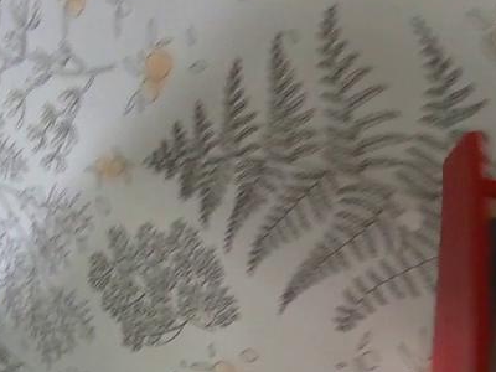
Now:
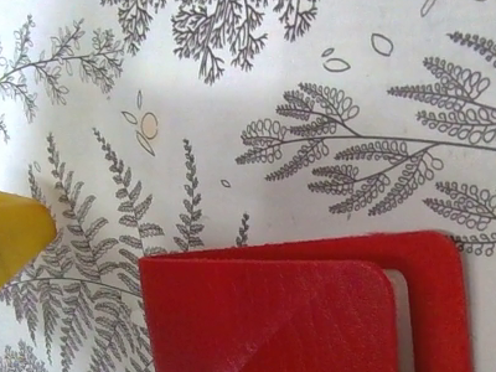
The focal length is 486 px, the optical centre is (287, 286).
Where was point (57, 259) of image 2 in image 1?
[290, 142]
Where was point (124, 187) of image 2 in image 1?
[442, 87]
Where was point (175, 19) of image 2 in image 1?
out of view
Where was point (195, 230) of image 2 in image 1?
out of view
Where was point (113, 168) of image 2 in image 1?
[432, 64]
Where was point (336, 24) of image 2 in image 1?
out of view
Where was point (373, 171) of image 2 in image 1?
out of view
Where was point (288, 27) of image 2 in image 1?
out of view
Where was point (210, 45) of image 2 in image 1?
out of view
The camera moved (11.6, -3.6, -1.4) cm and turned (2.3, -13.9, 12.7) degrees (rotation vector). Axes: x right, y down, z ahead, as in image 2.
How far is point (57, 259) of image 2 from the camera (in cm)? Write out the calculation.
Match in image 1: (290, 142)
Lens distortion: small
With the camera's turn undone = (290, 142) rotated by (-2.3, 13.9, -12.7) degrees = (378, 150)
Disparity in x = 378 - 57 = 321 px
Pixels from centre = 378 - 287 = 91 px
Depth = (focal length · move right - pixels from centre · move ahead) / disparity = (486 · 11.6 - 91 · (-1.4)) / 321 = (5637.6 - (-127.4)) / 321 = 5765 / 321 = 18.0 cm
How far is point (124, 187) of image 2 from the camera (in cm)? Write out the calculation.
Match in image 1: (442, 87)
Lens distortion: small
With the camera's turn undone = (442, 87) rotated by (-2.3, 13.9, -12.7) degrees = (528, 45)
Disparity in x = 528 - 124 = 404 px
Pixels from centre = 528 - 287 = 241 px
Depth = (focal length · move right - pixels from centre · move ahead) / disparity = (486 · 11.6 - 241 · (-1.4)) / 404 = (5637.6 - (-337.4)) / 404 = 5975 / 404 = 14.8 cm
